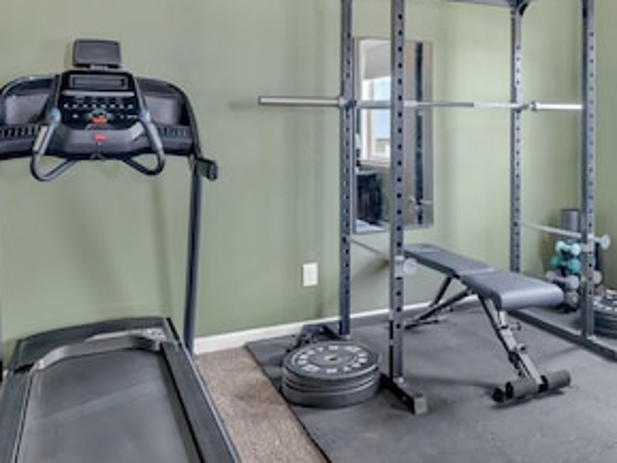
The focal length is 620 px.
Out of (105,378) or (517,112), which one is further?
(517,112)

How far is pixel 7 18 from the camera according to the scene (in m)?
3.10

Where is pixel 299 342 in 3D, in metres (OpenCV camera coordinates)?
(-0.02, 0.56, 3.38)

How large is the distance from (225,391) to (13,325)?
1060mm

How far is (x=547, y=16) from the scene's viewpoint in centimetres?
410

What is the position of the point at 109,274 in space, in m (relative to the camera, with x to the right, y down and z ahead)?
(-0.96, 0.19, 3.41)

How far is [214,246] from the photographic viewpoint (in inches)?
140

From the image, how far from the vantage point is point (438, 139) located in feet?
13.0

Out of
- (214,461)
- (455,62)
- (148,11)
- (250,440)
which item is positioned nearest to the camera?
(214,461)

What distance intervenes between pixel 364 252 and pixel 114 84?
1790 millimetres

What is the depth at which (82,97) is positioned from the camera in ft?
8.75

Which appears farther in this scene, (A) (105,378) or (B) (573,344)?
(B) (573,344)

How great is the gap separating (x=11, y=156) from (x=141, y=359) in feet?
3.20

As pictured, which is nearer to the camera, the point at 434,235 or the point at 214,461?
the point at 214,461

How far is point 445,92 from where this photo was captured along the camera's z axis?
3929 mm

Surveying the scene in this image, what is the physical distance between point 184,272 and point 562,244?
2397 mm

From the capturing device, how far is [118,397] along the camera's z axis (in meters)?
2.52

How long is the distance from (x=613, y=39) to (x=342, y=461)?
319 cm

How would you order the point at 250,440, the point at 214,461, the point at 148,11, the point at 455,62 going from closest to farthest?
the point at 214,461 → the point at 250,440 → the point at 148,11 → the point at 455,62

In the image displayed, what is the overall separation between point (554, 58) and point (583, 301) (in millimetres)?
1902

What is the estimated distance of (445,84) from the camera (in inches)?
154

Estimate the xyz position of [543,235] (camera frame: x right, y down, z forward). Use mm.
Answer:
(1716, 35, 4320)

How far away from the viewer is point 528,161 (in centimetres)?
422
